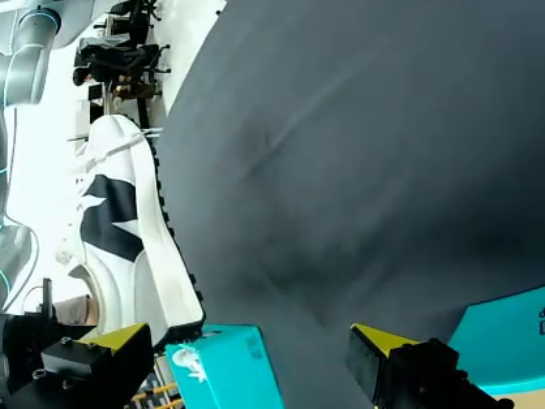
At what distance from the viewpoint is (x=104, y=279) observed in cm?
19.2

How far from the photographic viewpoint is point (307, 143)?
0.375 m

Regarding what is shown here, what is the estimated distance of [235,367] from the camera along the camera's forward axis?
459 millimetres

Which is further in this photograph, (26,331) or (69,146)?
(69,146)

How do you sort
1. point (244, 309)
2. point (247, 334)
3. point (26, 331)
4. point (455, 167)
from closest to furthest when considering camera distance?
point (26, 331) → point (455, 167) → point (247, 334) → point (244, 309)

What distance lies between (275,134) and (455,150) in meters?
0.271

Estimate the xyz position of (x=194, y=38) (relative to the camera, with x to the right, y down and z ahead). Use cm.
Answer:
(-72.9, -167.6, 230.9)

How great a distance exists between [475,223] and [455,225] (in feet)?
0.072

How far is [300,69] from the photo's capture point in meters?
0.364

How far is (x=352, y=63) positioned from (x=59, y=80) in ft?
14.830

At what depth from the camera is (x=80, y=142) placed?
2.898 meters

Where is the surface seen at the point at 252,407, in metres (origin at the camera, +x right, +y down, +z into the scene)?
(-0.033, 0.402, 0.440)

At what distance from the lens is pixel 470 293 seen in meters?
0.214

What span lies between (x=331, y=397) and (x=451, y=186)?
37.4cm

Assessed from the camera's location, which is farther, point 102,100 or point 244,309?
point 102,100

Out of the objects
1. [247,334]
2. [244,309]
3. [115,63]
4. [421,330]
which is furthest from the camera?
[115,63]

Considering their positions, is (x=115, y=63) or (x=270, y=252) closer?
(x=270, y=252)

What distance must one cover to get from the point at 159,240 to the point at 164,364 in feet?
10.552

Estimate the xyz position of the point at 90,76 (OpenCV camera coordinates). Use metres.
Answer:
(-2.420, -1.828, 2.865)

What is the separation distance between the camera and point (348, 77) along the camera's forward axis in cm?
30.5

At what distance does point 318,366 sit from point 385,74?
432 millimetres

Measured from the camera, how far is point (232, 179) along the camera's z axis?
53.7 cm

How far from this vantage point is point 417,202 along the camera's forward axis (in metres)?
0.261
